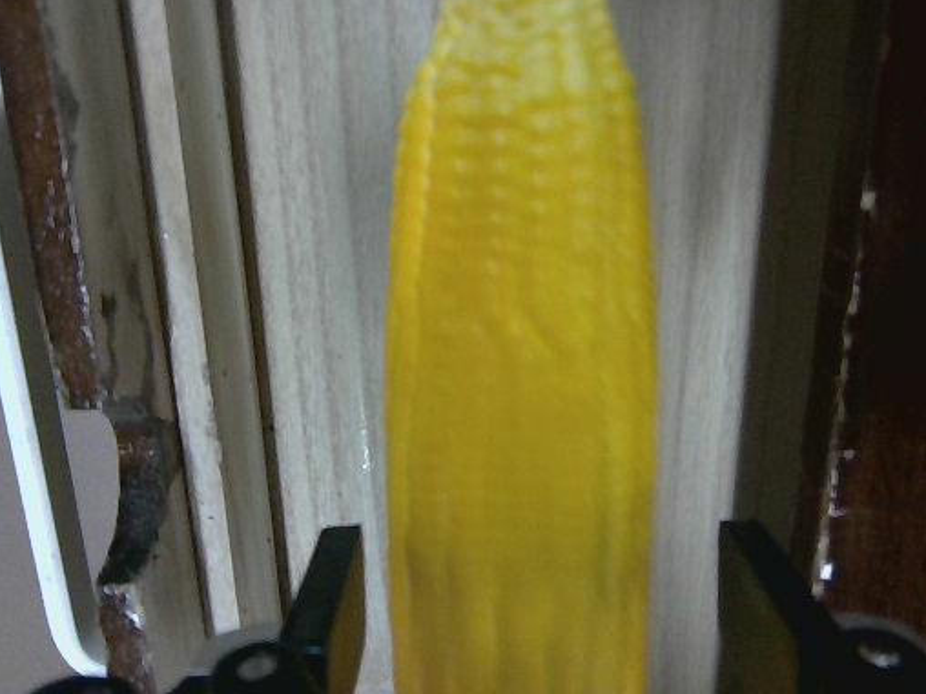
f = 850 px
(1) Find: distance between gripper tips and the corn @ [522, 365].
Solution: 4.1 centimetres
